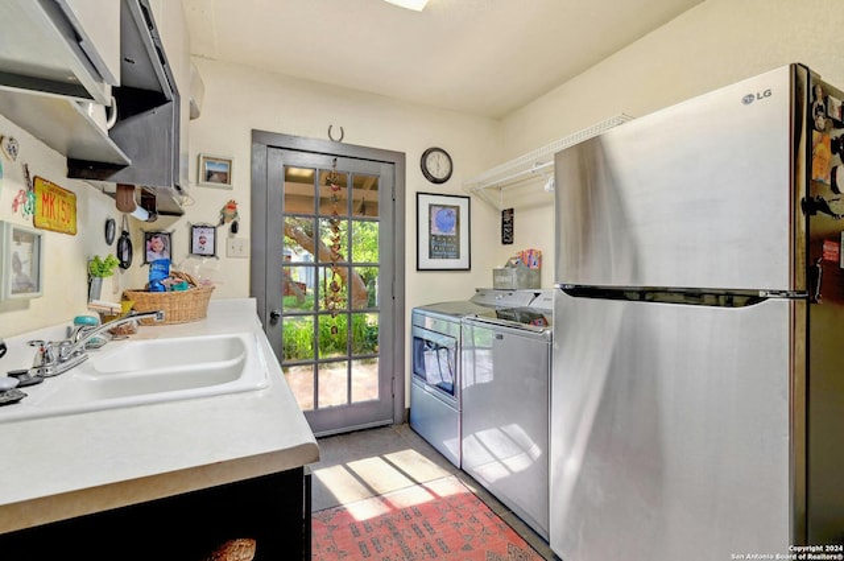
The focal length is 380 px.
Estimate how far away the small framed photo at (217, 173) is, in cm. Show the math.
Opposite edges: (197, 171), (232, 171)
True size ≈ 21.5 cm
Size in the image = 232 − 197 = 35 px
Distance from the camera = focal length × true size ÷ size in the image = 380 × 21.5 ÷ 35 = 233.4 cm
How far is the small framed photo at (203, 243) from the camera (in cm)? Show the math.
Opposite edges: (202, 224), (202, 257)
True size ≈ 19.6 cm
Size in the image = 257 − 224 = 33 px
Distance from the camera = focal length × true size ÷ size in the image = 380 × 19.6 ÷ 33 = 225.7 cm
